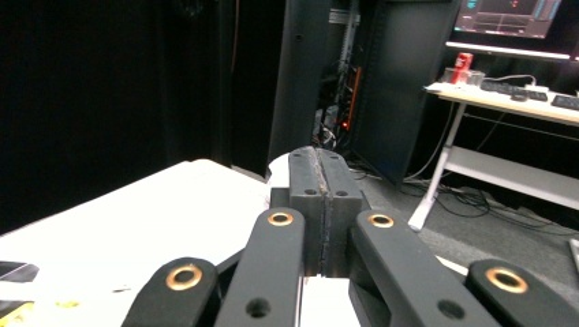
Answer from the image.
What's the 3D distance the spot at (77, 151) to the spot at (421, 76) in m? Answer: They're about 1.65 m apart.
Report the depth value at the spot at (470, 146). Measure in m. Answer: The depth is 1.71 m.
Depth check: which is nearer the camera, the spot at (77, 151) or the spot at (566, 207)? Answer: The spot at (77, 151) is closer.
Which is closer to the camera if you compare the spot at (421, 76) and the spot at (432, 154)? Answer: The spot at (421, 76) is closer.
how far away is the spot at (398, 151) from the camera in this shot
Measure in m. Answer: Approximately 1.67 m.
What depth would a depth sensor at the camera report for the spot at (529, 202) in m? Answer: I'd say 1.81 m.
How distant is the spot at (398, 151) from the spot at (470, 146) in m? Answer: The distance is about 0.44 m.
